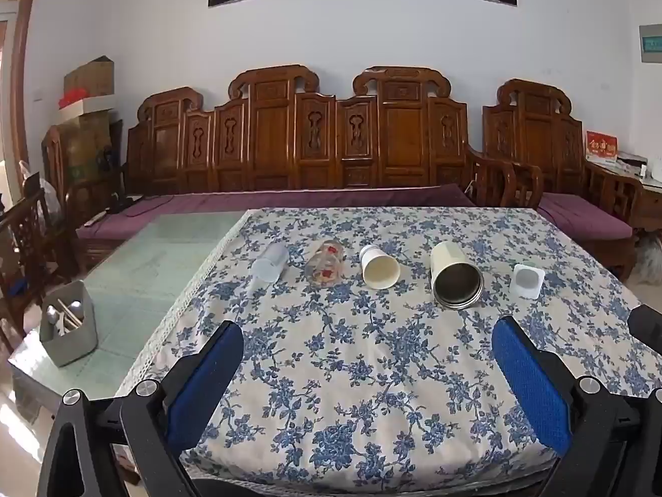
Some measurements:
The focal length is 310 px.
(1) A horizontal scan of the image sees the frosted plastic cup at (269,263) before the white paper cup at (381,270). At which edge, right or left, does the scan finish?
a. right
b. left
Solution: a.
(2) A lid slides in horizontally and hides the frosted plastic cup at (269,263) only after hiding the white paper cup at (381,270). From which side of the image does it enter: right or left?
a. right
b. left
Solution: a.
